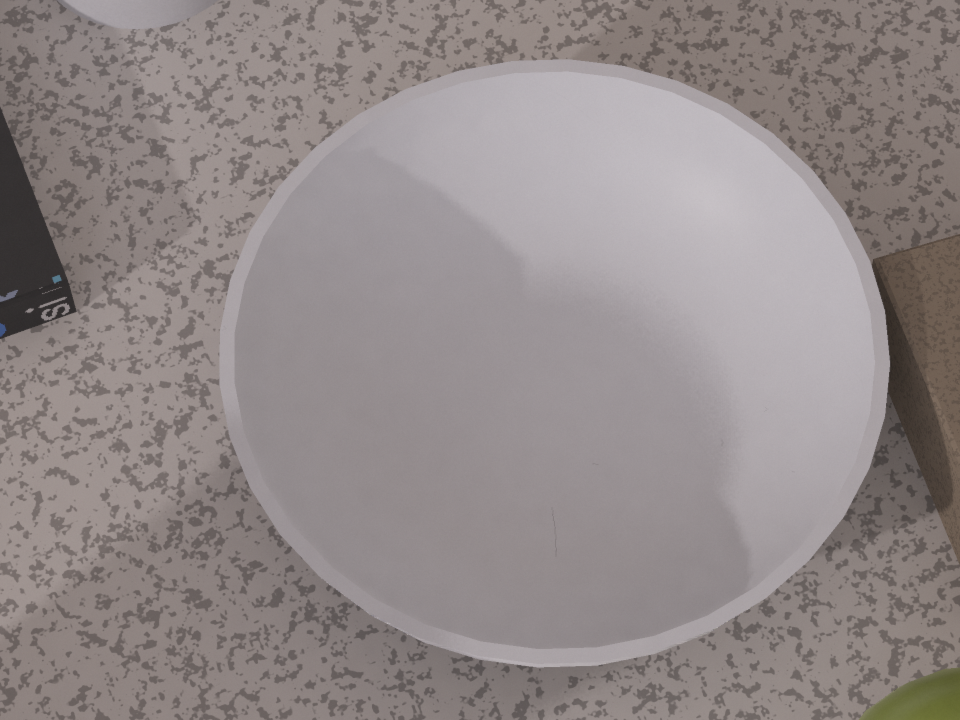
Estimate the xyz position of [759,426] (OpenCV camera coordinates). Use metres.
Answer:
(0.058, 0.014, 0.650)

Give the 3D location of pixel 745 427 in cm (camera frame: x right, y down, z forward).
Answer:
(5.5, 1.4, 65.1)

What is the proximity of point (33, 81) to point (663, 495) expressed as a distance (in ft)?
0.56

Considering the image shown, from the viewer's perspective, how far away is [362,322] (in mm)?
660

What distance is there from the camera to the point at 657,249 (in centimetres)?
66.8

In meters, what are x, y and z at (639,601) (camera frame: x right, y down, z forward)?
(0.032, 0.049, 0.630)

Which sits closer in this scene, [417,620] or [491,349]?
[417,620]

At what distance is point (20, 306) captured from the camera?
659mm

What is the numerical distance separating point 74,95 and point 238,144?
0.127ft

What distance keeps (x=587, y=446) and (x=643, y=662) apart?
1.87 inches

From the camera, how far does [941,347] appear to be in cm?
63.2

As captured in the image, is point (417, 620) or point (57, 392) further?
point (57, 392)

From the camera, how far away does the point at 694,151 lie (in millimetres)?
661

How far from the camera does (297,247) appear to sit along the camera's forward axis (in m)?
0.65

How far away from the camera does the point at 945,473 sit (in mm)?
634

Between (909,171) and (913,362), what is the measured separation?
66mm

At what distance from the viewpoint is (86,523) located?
650 mm

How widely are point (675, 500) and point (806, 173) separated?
73 millimetres

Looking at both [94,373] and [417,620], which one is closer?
[417,620]

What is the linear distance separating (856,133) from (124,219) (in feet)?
0.53

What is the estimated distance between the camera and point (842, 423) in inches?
24.95
